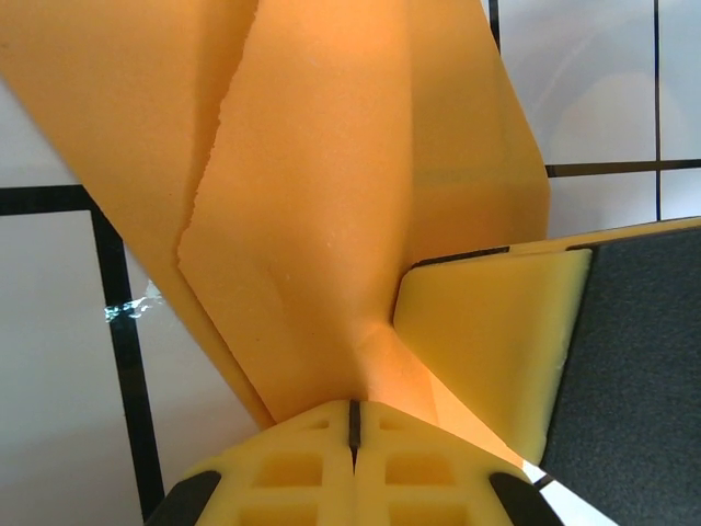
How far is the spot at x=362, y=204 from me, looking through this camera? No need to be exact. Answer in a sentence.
It's 9 cm away.

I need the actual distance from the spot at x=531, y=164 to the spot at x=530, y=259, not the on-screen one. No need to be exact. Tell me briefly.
Somewhere around 7 cm.

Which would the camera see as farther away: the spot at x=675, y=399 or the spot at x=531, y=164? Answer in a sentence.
The spot at x=531, y=164 is further.

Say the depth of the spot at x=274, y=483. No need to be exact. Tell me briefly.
7 cm.

